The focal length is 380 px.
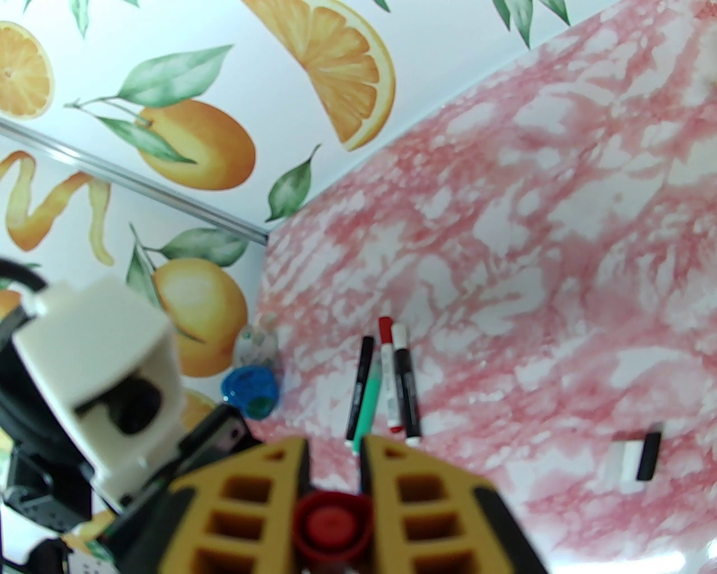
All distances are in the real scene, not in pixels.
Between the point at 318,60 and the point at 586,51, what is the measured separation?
0.382 m

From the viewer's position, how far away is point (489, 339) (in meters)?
0.337

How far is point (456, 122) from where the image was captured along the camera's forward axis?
18.82 inches

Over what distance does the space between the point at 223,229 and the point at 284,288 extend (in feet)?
0.963

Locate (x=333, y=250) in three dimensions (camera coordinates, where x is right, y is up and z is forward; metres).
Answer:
(-0.006, 0.033, 0.631)

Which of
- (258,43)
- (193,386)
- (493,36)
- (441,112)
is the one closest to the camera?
(493,36)

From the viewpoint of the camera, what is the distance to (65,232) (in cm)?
65.0

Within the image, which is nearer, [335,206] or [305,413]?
[305,413]

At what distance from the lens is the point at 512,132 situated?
1.275ft

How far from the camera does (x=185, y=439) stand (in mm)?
138

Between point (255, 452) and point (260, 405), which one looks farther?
point (260, 405)

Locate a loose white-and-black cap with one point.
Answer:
(638, 456)

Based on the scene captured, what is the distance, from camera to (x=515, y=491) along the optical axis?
0.249 meters

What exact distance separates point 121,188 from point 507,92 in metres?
0.816

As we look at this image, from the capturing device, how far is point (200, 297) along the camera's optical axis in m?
0.827

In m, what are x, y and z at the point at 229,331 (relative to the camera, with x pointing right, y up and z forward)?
(-0.250, -0.141, 0.847)

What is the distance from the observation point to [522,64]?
1.299 feet

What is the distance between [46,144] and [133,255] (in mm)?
369

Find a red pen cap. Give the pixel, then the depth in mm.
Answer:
(333, 526), 58 mm
